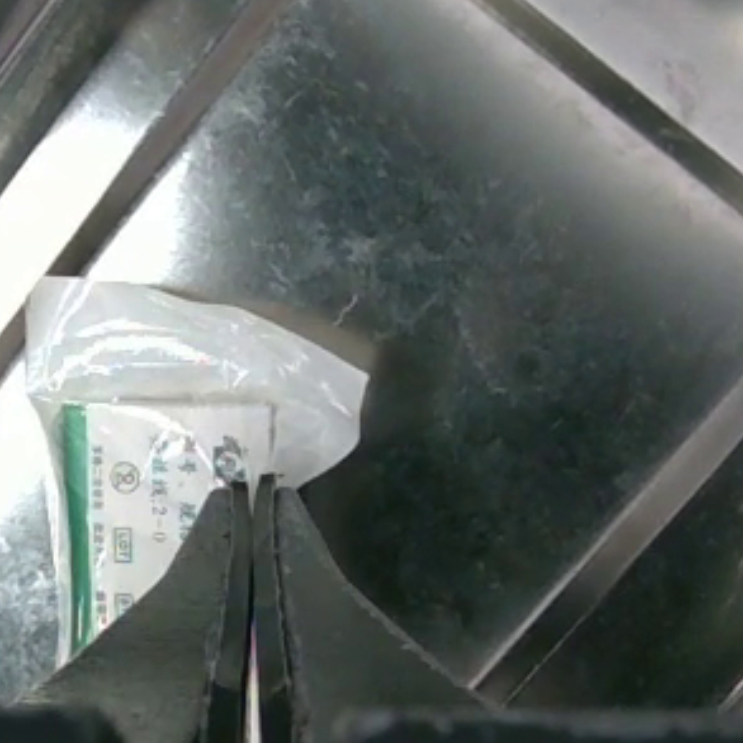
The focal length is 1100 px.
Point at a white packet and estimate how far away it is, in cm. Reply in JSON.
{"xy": [193, 401], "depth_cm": 15.4}
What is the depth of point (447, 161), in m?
0.16
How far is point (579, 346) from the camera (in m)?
0.16
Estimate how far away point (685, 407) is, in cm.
16.0
